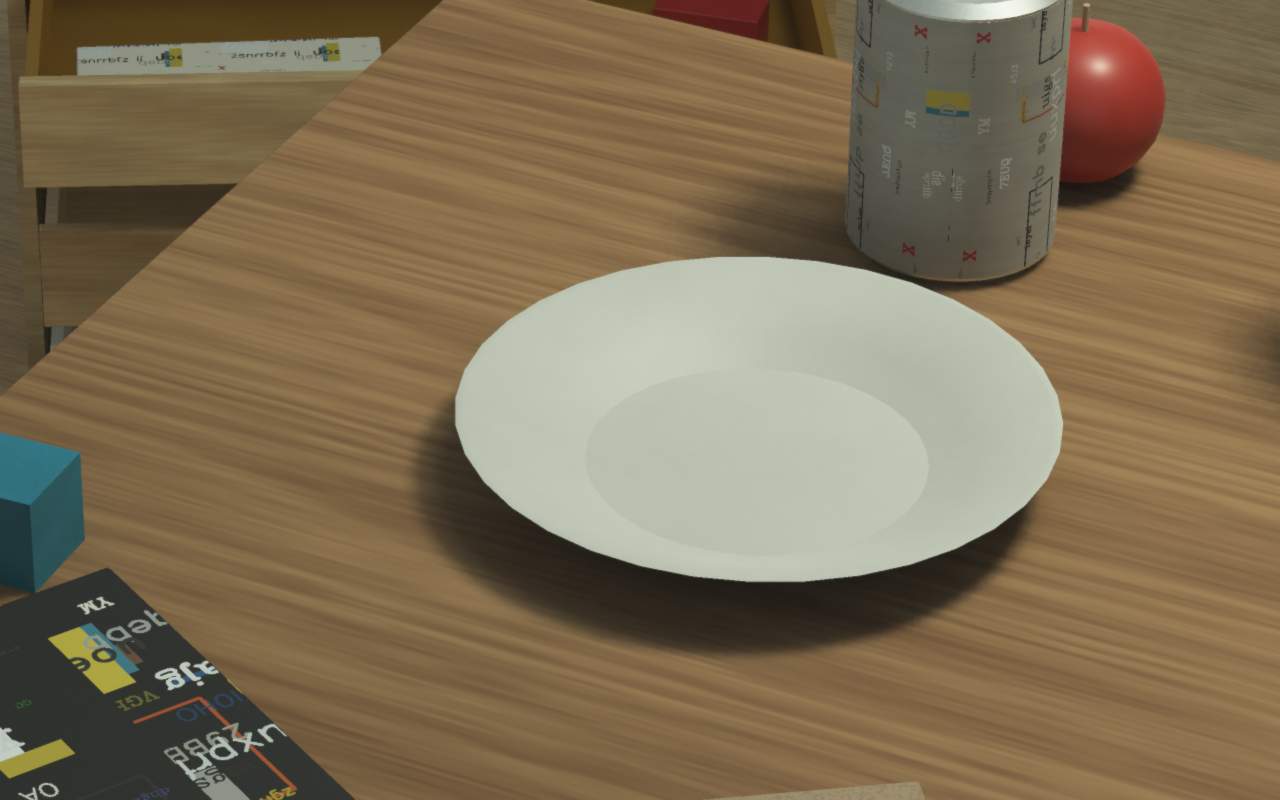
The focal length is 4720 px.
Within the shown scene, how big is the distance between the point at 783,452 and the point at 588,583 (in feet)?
0.313

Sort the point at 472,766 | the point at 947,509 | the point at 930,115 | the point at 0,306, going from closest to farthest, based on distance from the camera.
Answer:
the point at 472,766
the point at 947,509
the point at 930,115
the point at 0,306

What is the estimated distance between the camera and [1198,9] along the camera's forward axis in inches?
147.02

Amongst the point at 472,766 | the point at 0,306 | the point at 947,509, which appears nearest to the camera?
the point at 472,766

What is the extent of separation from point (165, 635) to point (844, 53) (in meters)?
2.274

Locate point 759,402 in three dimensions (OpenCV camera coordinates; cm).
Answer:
(4.0, 0.1, 156.9)

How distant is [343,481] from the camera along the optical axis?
5.025ft

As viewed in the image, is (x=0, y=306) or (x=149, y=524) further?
(x=0, y=306)

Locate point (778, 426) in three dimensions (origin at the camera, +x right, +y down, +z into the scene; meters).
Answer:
(0.046, 0.009, 1.557)

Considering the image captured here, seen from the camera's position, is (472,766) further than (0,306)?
No

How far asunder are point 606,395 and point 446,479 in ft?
0.222

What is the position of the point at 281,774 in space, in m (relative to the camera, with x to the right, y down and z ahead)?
(-0.104, 0.109, 1.374)

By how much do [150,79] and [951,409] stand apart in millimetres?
1393

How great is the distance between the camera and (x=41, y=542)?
1.470 meters

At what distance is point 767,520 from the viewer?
1509 millimetres

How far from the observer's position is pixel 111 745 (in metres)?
1.385

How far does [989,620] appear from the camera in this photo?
4.827 feet

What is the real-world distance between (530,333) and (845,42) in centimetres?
212.8

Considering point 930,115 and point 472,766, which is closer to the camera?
point 472,766

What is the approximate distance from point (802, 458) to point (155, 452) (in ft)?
0.694

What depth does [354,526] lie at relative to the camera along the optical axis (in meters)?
1.509

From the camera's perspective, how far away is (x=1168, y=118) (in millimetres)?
3581

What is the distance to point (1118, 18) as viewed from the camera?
146.40 inches
